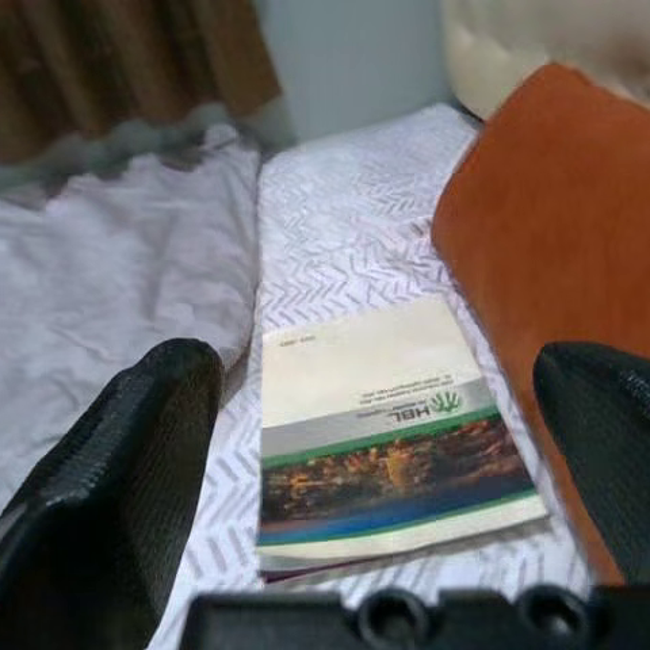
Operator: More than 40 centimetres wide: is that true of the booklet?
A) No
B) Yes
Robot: A
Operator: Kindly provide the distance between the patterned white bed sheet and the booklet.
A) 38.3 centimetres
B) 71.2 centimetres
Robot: A
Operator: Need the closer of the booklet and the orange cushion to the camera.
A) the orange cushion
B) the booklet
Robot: A
